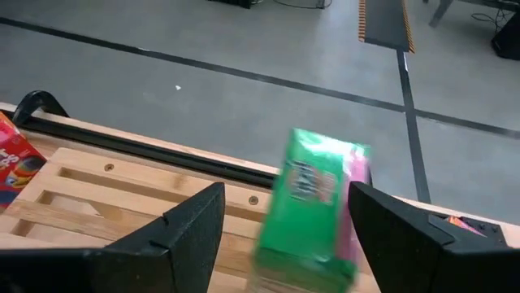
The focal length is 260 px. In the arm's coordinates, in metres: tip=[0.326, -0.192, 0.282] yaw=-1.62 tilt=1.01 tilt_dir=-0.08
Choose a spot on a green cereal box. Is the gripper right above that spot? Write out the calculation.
Green cereal box: pixel (298, 264)
Going straight down, the gripper lands at: (288, 197)
Gap right in the picture ≈ 0.002 m
Gap up in the picture ≈ -0.027 m
Picture right, in the arm's axes = (cos(yaw), sin(yaw)) = (cos(-1.62), sin(-1.62)) = (-0.049, -0.999)
Picture up, in the arm's axes = (-sin(yaw), cos(yaw)) = (0.999, -0.049)
Move = gap right · picture right + gap up · picture up = 0.002 · (-0.049, -0.999) + (-0.027) · (0.999, -0.049) = (-0.027, -0.001) m
Target = tip + move = (0.326, -0.192) + (-0.027, -0.001) = (0.299, -0.193) m
Distance to move = √((-0.027)² + (-0.001)²) = 0.027 m
Lined up (within 0.02 m)? 0.027 ≥ 0.02, so no
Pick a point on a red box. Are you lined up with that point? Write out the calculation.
Red box: pixel (22, 161)
Going straight down, the gripper lands at: (288, 197)
Gap right in the picture ≈ -0.313 m
Gap up in the picture ≈ 0.135 m
Picture right, in the arm's axes = (cos(yaw), sin(yaw)) = (cos(-1.62), sin(-1.62)) = (-0.049, -0.999)
Picture up, in the arm's axes = (-sin(yaw), cos(yaw)) = (0.999, -0.049)
Move = gap right · picture right + gap up · picture up = -0.313 · (-0.049, -0.999) + 0.135 · (0.999, -0.049) = (0.150, 0.306) m
Target = tip + move = (0.326, -0.192) + (0.150, 0.306) = (0.476, 0.114) m
Distance to move = √(0.150² + 0.306²) = 0.341 m
Lined up (within 0.02 m)? 0.341 ≥ 0.02, so no
